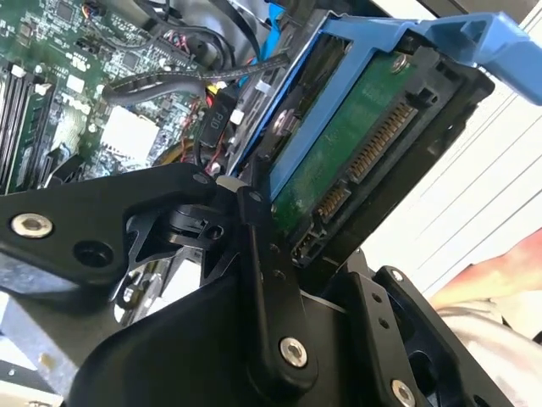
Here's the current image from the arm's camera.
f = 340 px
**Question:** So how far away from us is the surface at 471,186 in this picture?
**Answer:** 38.1 cm.

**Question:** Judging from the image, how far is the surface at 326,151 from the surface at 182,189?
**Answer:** 5.0 cm.

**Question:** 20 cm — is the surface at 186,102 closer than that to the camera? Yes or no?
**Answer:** No.

